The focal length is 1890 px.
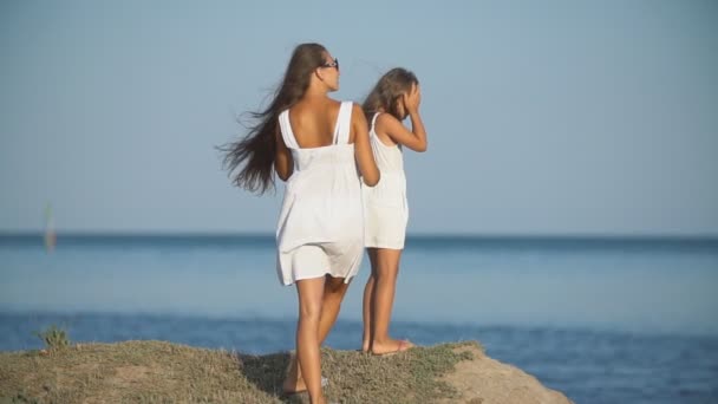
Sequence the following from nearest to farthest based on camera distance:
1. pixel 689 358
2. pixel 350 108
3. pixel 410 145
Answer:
pixel 350 108, pixel 410 145, pixel 689 358

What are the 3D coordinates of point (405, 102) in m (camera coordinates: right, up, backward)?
(0.40, 0.86, -16.31)

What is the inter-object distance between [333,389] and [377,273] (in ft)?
5.09

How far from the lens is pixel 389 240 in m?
16.3

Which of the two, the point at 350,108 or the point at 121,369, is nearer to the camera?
the point at 350,108

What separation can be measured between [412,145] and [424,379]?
2.03 metres

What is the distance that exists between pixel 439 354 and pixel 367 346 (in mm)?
814

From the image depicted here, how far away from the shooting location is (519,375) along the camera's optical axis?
16.3 metres

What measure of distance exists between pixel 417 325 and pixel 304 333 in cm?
3323

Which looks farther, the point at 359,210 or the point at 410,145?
the point at 410,145

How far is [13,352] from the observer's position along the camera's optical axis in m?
18.6

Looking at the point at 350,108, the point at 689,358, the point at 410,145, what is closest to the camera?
the point at 350,108

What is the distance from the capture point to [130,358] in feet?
56.4

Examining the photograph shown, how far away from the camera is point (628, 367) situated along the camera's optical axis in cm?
3575

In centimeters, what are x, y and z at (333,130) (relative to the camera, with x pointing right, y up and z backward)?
(-18, 50, -1317)

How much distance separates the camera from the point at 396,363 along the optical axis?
1636 centimetres

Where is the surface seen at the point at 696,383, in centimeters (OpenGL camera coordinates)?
(587, -316, -3300)

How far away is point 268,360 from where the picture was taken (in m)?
17.6

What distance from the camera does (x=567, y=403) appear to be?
16.2 m

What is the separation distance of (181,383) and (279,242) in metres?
3.13

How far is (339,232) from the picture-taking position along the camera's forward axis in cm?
1327

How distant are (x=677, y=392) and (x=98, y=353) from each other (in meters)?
16.2
